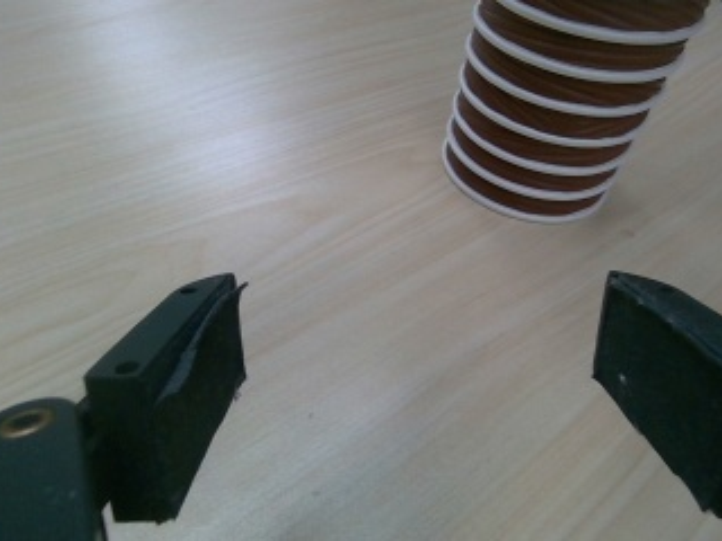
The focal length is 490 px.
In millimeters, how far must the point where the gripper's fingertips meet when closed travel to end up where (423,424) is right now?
68

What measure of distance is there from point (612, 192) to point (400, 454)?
0.604ft

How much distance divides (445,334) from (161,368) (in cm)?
13.3

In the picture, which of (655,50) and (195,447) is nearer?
(195,447)

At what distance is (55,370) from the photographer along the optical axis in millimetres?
168

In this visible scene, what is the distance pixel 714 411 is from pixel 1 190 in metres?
0.270

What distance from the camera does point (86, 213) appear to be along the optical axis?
0.219 meters

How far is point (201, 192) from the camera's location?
23.2 cm

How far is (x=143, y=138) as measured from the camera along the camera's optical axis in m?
0.256

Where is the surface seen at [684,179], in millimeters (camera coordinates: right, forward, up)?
(181, 267, 51)

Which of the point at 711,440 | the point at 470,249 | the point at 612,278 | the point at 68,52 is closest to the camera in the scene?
the point at 711,440

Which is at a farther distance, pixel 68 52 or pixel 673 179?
pixel 68 52

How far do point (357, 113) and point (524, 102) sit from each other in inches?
4.46

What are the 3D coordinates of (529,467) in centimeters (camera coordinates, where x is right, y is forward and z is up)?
(5.4, 15.6, -6.4)

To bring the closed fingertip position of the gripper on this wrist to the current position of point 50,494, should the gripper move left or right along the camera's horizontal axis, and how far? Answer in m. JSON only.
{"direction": "left", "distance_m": 0.045}

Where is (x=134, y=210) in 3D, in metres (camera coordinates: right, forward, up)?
(-0.101, 0.221, 0.027)

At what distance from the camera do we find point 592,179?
21.8cm

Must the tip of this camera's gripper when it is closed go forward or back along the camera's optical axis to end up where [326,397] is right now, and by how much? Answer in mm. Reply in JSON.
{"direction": "forward", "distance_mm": 55}

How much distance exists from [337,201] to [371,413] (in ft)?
0.354

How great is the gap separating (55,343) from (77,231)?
2.26 inches

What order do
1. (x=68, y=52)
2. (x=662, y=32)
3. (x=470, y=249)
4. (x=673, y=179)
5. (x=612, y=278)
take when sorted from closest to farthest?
(x=612, y=278), (x=662, y=32), (x=470, y=249), (x=673, y=179), (x=68, y=52)

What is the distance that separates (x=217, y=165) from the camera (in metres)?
0.246

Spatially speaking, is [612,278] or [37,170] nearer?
[612,278]

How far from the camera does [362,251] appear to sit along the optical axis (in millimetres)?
214

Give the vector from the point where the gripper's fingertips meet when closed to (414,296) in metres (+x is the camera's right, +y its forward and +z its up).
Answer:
(0.009, 0.086, -0.003)

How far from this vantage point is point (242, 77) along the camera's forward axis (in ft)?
1.001

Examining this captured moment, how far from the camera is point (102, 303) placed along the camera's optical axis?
188 millimetres
